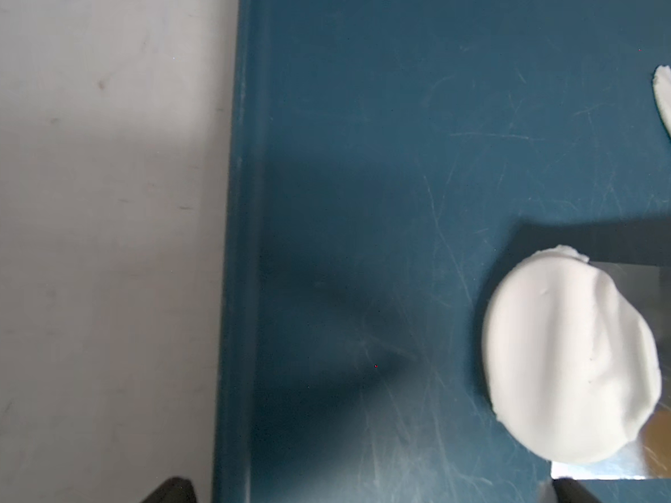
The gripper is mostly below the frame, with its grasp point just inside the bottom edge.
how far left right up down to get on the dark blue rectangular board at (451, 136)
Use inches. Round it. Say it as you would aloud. one inch right / three inches up
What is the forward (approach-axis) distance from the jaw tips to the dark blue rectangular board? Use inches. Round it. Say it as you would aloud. three inches
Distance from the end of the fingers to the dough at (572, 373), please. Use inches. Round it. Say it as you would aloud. three inches
